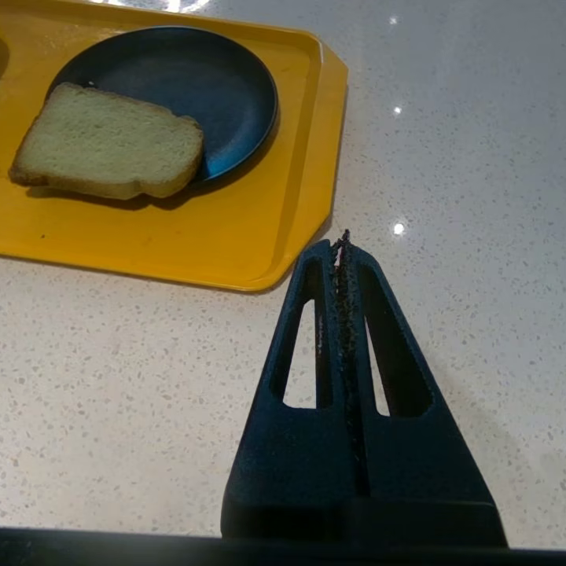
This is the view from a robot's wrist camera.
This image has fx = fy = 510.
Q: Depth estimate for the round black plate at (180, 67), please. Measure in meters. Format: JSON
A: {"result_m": 0.481}
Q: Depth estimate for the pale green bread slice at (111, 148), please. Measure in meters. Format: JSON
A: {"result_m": 0.397}
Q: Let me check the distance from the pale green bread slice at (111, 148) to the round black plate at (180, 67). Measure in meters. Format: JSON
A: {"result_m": 0.135}
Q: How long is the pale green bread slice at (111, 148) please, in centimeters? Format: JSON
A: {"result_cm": 13.8}
